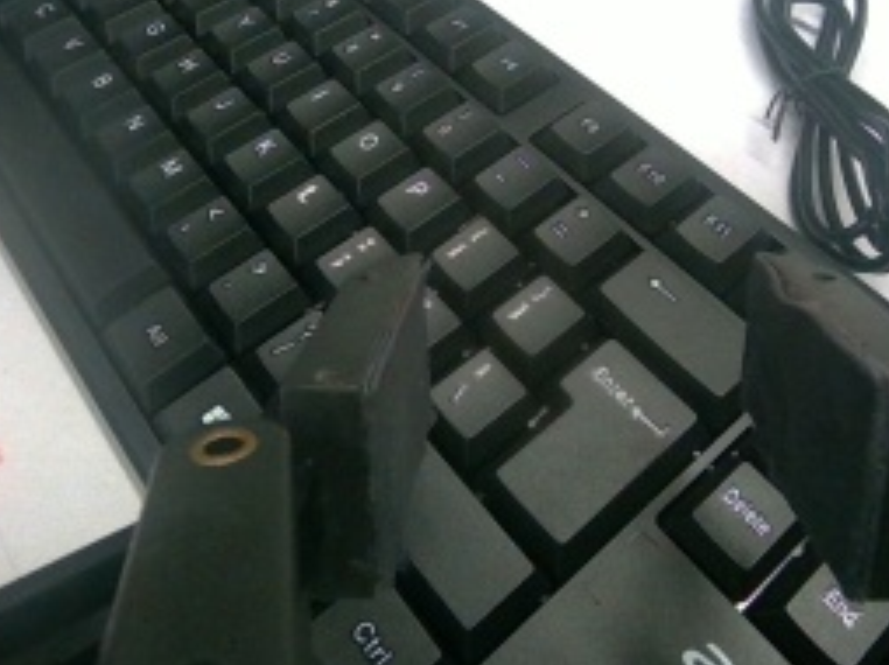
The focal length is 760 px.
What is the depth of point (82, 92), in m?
0.18
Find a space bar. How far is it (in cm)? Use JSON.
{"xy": [82, 225], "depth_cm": 16.3}
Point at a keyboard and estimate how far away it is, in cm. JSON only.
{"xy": [239, 106], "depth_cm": 17.9}
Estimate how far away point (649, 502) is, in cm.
12.9
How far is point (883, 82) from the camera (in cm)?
21.3
